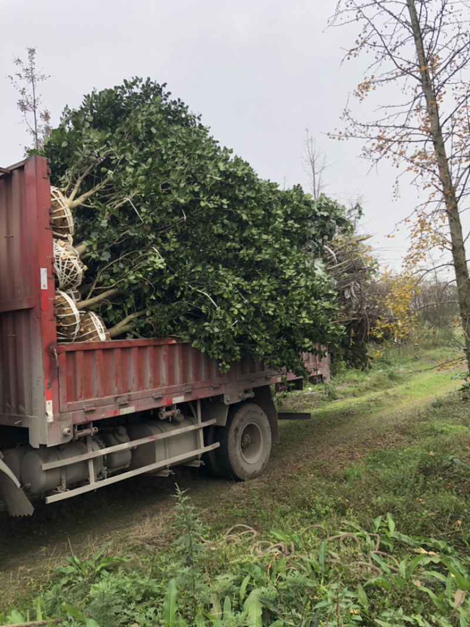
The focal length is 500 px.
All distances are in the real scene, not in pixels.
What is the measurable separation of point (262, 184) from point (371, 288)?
2.85 metres

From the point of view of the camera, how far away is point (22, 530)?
5336mm

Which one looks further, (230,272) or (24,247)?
(230,272)

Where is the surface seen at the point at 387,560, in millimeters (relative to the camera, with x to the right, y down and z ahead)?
(1172, 1902, 3807)

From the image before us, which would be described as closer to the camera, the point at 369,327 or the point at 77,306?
the point at 77,306

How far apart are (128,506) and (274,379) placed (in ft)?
9.32

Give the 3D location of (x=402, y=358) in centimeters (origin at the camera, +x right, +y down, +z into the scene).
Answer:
(737, 196, 2175)

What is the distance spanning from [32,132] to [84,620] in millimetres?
13971

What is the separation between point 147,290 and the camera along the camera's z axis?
595 centimetres

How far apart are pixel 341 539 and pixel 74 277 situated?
3.54 metres

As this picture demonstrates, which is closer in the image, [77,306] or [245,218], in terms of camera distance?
[77,306]

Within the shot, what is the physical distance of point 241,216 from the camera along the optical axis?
21.7 feet

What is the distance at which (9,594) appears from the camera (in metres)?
3.79

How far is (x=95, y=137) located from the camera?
5984 millimetres

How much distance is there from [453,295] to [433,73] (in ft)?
13.5

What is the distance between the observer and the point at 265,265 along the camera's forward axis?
6.64 meters

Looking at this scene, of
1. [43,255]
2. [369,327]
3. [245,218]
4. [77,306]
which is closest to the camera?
[43,255]

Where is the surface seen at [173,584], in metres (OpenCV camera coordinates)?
(-0.40, 1.75, 3.19)

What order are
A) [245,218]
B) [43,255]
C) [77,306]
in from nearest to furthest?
[43,255] < [77,306] < [245,218]

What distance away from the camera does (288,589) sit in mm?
3240

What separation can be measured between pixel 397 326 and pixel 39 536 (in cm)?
576

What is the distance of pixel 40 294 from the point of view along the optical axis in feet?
14.7

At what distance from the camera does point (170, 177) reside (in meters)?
6.12
